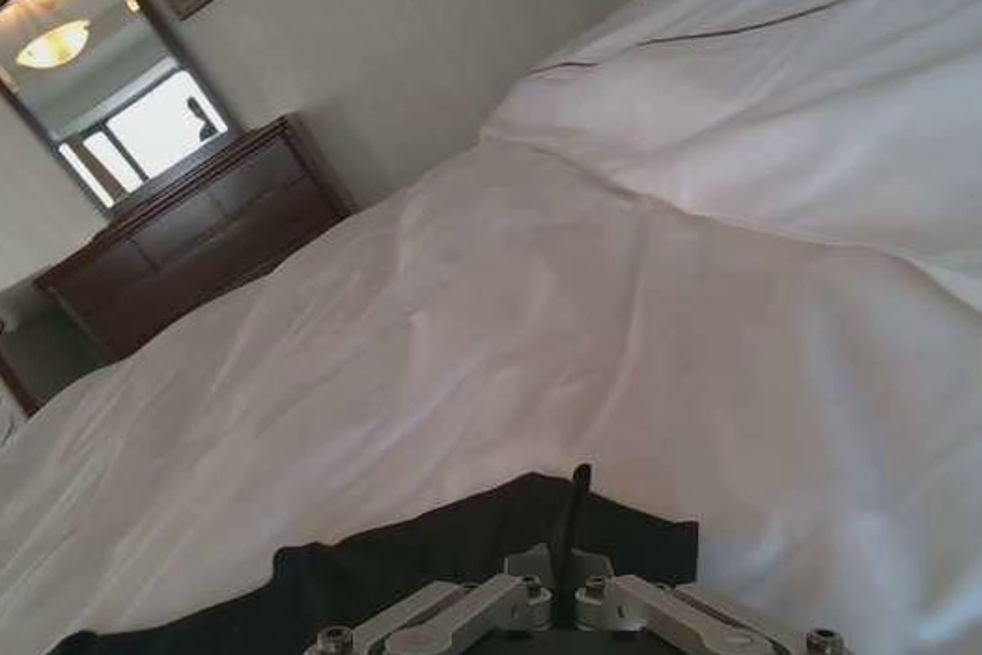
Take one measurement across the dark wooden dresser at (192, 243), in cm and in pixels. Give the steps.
Actual size ≈ 114.2 cm
Edges: (77, 323), (317, 159)
Size in pixels = √((317 − 77)² + (323 − 159)²) = 291 px
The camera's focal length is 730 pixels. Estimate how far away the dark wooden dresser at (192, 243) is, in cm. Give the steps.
Distance from the camera = focal length × actual size / size in pixels = 730 × 114.2 / 291 = 286.5 cm
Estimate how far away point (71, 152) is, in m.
2.967
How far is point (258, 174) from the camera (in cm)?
273.7
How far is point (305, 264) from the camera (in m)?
1.228
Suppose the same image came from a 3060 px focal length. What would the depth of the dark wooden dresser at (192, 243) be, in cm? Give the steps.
Distance from the camera = focal length × actual size / size in pixels = 3060 × 114.2 / 291 = 1200.9 cm
